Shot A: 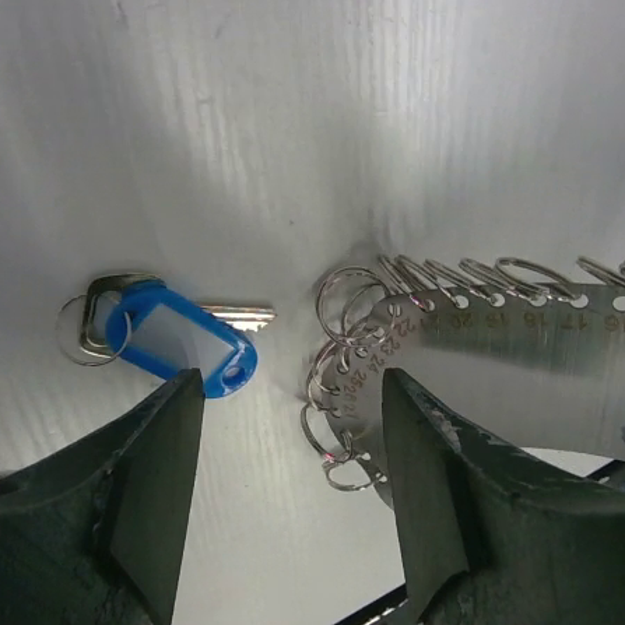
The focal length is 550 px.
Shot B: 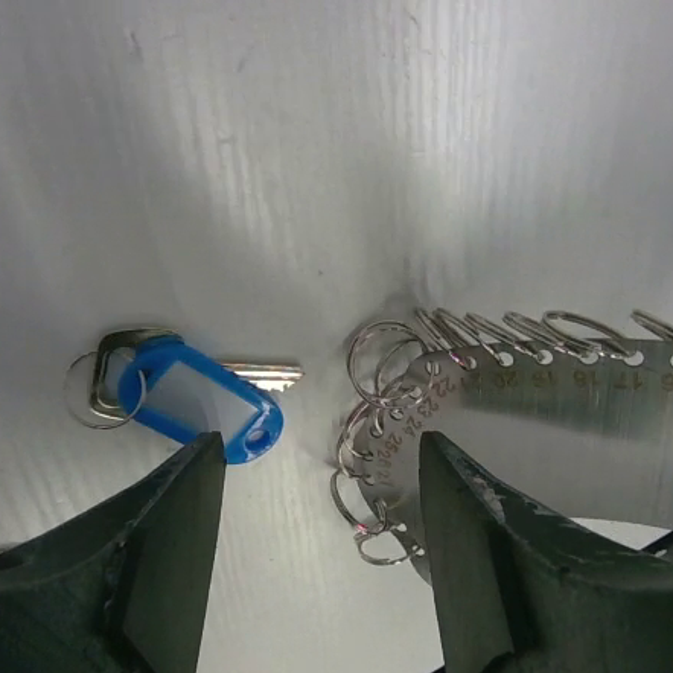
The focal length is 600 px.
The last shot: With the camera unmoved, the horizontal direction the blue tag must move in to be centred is right.
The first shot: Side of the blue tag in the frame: left.
